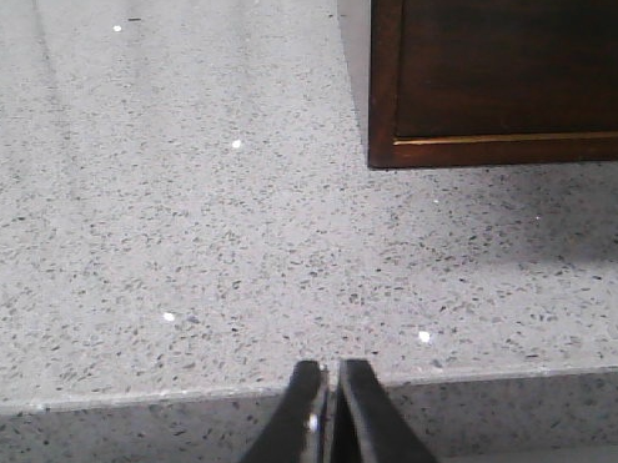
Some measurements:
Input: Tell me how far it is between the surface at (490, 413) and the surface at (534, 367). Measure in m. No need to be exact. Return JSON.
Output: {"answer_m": 0.02}
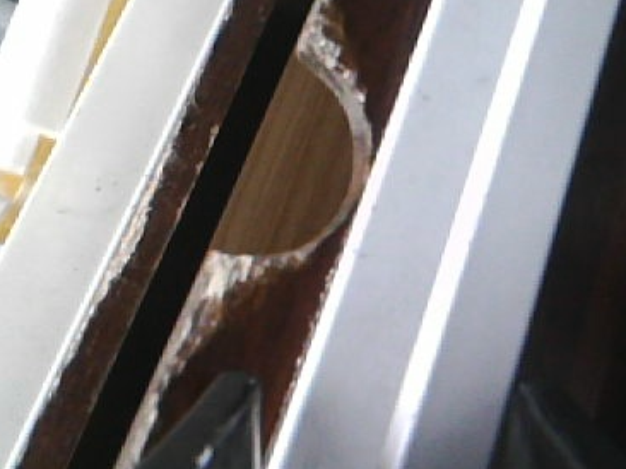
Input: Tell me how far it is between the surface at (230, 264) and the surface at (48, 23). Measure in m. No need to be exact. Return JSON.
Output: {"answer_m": 0.15}
